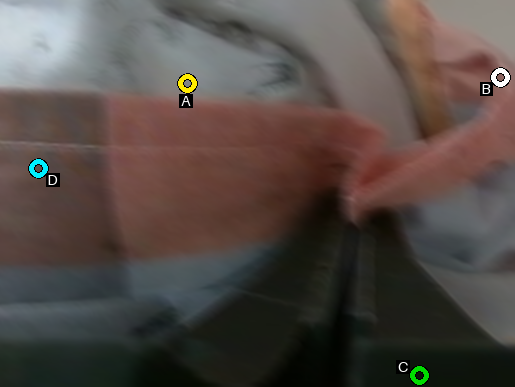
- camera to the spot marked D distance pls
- 14.3 centimetres
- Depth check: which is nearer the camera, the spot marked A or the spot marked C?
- the spot marked C
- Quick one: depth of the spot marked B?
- 14.1 centimetres
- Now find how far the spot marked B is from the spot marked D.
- 8.5 centimetres
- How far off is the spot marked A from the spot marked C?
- 11.3 centimetres
